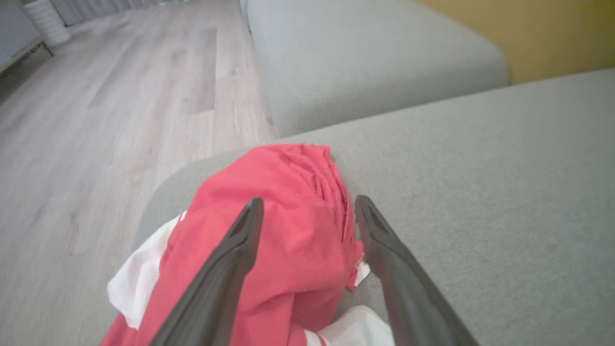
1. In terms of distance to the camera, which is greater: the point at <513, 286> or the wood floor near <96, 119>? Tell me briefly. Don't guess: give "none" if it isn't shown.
the wood floor near <96, 119>
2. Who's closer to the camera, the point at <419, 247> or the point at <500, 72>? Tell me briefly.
The point at <419, 247>.
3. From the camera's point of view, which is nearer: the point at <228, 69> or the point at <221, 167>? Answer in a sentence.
It looks like the point at <221, 167> is nearer.
